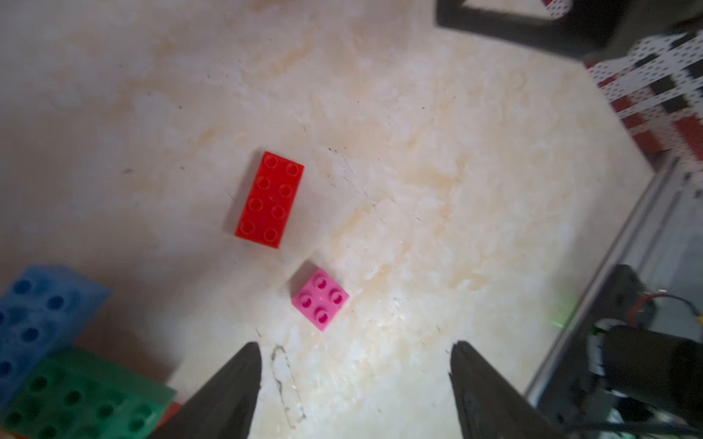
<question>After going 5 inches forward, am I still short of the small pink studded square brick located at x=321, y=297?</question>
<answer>No</answer>
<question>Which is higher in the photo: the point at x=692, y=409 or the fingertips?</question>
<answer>The fingertips</answer>
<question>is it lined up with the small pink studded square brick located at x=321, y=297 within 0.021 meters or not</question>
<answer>No</answer>
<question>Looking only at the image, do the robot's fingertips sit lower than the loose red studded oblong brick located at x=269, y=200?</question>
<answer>Yes</answer>
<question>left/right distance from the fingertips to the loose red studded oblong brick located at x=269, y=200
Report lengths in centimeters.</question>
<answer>6.4 centimeters to the left</answer>
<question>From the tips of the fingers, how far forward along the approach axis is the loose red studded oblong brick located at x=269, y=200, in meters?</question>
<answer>Around 0.109 meters</answer>
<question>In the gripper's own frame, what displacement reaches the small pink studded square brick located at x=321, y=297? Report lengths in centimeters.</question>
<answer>2.5 centimeters to the left, 4.5 centimeters down, 7.6 centimeters forward</answer>
